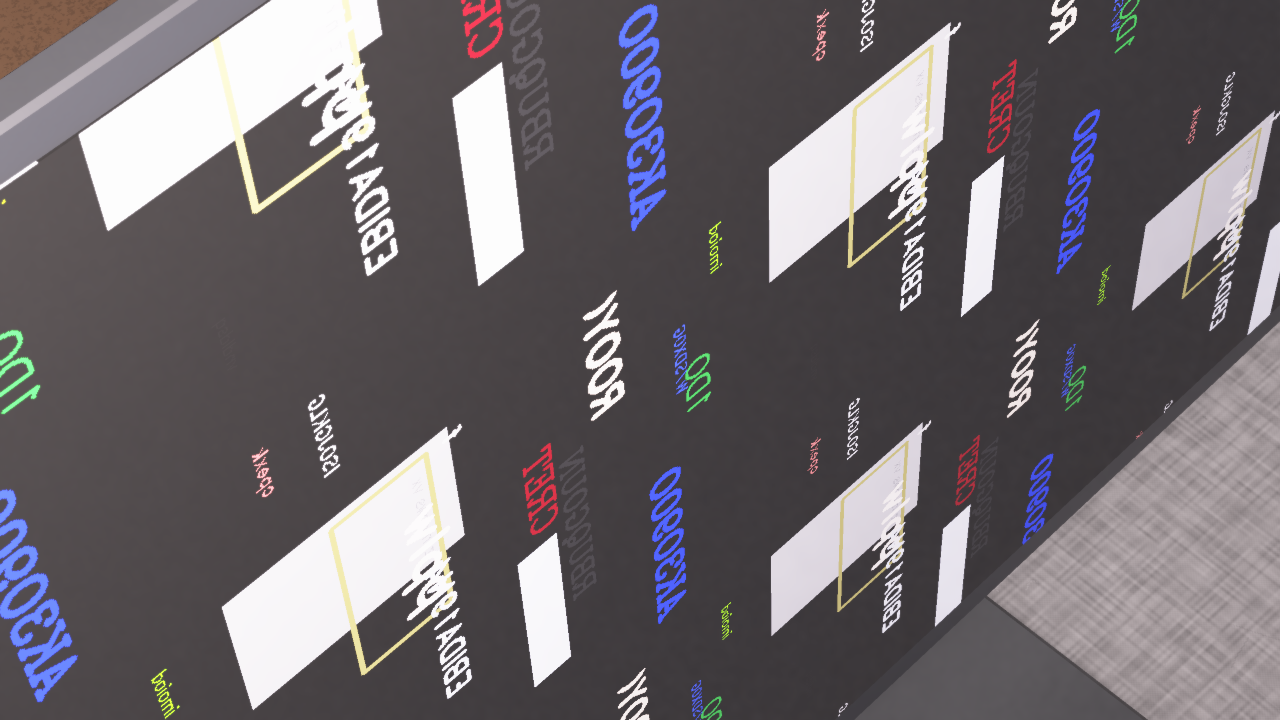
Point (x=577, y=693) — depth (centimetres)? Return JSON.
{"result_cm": 58.7}
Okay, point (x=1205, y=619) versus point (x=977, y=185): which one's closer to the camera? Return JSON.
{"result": "point (x=977, y=185)"}
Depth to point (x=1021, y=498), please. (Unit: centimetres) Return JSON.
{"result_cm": 72.2}
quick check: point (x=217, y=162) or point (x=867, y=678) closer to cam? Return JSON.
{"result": "point (x=217, y=162)"}
